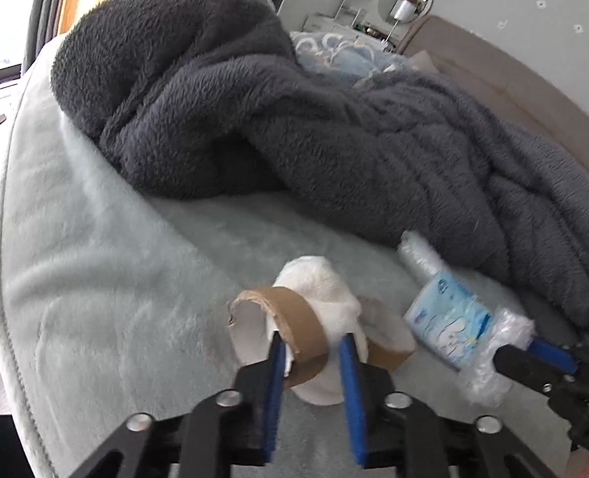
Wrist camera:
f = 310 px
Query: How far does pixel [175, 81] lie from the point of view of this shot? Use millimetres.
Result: Close to 180 mm.
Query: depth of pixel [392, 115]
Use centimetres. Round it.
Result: I'd say 33 cm.
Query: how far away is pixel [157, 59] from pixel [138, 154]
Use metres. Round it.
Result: Around 0.08 m, point to point.
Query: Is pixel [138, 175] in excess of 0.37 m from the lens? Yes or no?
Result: No
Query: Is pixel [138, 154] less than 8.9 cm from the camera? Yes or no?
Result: No
